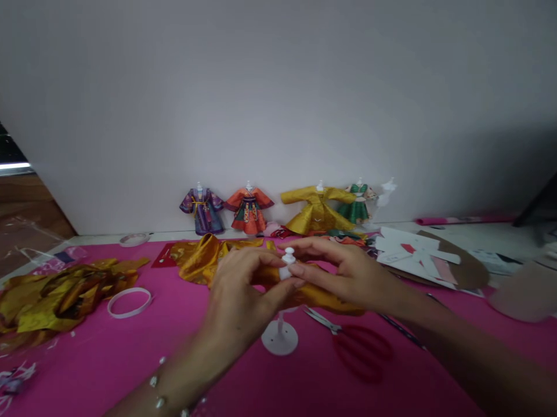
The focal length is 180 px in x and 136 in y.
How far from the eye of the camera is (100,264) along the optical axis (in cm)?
44.4

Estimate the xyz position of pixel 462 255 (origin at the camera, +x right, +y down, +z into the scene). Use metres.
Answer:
(0.531, 0.182, 0.616)

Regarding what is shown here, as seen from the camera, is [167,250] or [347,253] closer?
[347,253]

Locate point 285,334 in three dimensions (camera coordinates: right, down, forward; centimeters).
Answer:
(1.1, 29.5, 31.7)

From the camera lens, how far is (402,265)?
0.521m

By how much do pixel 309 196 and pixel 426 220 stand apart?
1.828 feet

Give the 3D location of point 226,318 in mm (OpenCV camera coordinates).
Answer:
(-43, 122, 144)

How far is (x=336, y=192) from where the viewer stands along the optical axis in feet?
2.174

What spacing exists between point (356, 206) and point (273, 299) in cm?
61.9

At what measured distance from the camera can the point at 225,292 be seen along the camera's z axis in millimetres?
150

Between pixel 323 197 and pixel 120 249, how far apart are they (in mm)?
706

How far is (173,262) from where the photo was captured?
1.562 feet

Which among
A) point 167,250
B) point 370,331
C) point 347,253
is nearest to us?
point 347,253

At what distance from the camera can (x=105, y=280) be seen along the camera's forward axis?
364mm

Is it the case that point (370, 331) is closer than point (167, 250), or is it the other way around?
point (370, 331)

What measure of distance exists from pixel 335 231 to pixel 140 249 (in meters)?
0.645

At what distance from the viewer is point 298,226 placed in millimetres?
635

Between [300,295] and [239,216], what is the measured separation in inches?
19.84

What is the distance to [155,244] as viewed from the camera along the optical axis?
562 millimetres

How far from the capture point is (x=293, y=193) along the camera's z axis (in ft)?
2.119

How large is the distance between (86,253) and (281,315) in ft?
2.047

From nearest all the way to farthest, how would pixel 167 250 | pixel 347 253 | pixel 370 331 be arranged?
1. pixel 347 253
2. pixel 370 331
3. pixel 167 250
